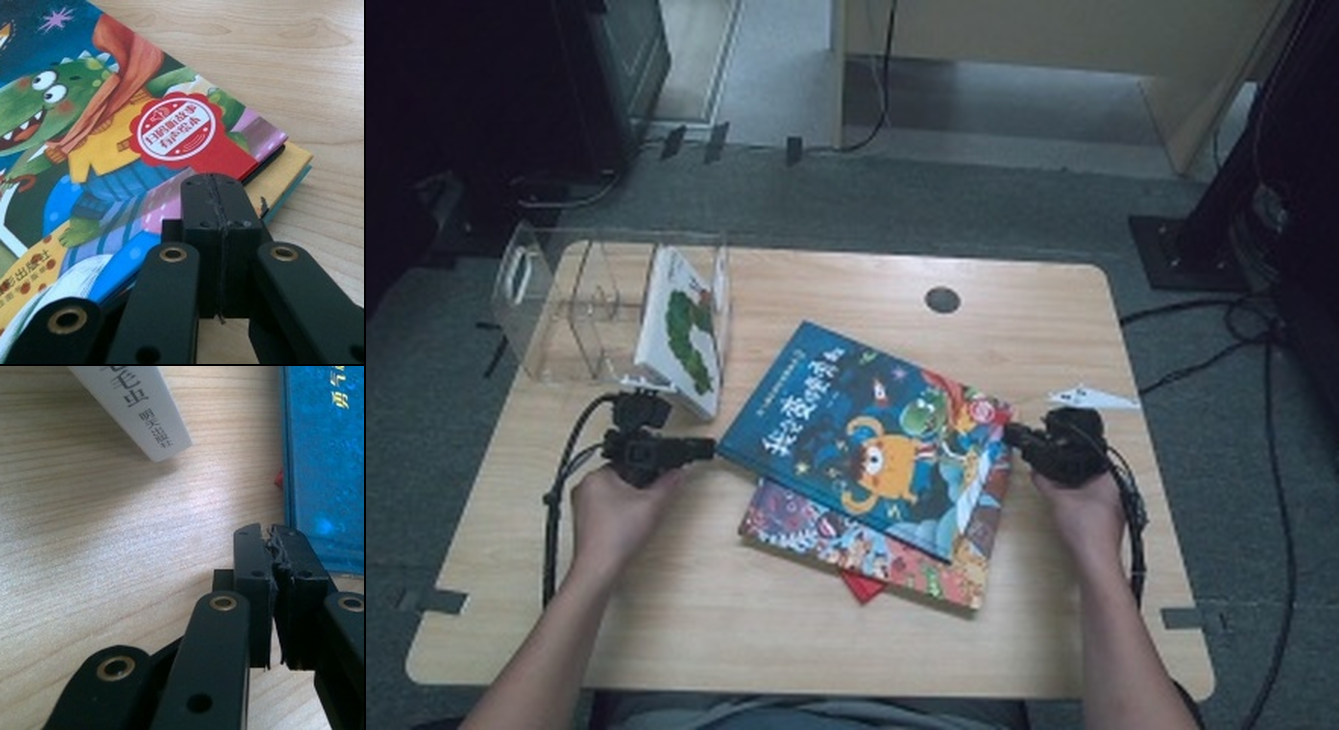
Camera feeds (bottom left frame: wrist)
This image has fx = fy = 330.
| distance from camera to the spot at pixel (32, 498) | 11.3 cm |
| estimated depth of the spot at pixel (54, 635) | 10.4 cm |
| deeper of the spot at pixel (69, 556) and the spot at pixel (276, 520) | the spot at pixel (276, 520) |
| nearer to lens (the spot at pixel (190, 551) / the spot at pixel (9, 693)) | the spot at pixel (9, 693) |
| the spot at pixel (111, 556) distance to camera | 11.3 cm |
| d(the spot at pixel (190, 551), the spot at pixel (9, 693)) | 6.6 cm |
